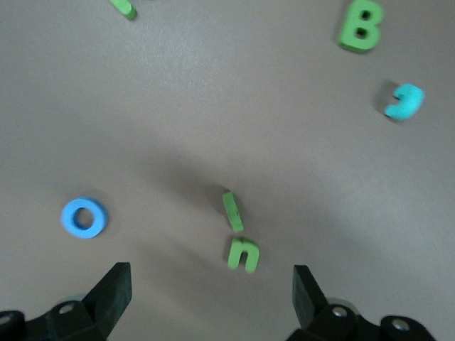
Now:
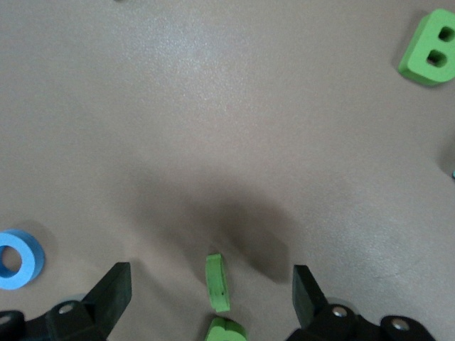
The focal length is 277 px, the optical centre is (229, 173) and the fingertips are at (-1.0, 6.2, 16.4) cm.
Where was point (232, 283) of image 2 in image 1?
[243, 211]
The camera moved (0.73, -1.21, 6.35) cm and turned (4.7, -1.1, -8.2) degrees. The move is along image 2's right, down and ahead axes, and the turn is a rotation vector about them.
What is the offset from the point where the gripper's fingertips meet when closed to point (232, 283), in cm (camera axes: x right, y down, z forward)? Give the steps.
Same point in image 1: (243, 211)
Lens distortion: small
With the camera's turn undone = (243, 211) rotated by (-4.7, 1.1, 8.2) degrees = (241, 236)
Disparity in y = 236 - 283 = -47 px
Pixels from centre = 236 - 173 = 63 px
Depth = (focal length · move down - pixels from centre · move ahead) / disparity = (277 · (-1.21) - 63 · 6.35) / (-47) = (-335.17 - 400.05) / (-47) = -735.22 / (-47) = 15.6 cm
Right of the camera = (x - centre x) · depth / focal length = (232 - 229) · 15.6 / 277 = 0.2 cm
Down from the camera = (y - centre y) · depth / focal length = (283 - 173) · 15.6 / 277 = 6.2 cm
Offset = (right, down, depth) - fingertips = (0.2, 6.2, 15.6) - (-1.0, 6.2, 16.4) = (1.2, 0.0, -0.8) cm
If I closed now, would that point be between the fingertips? yes
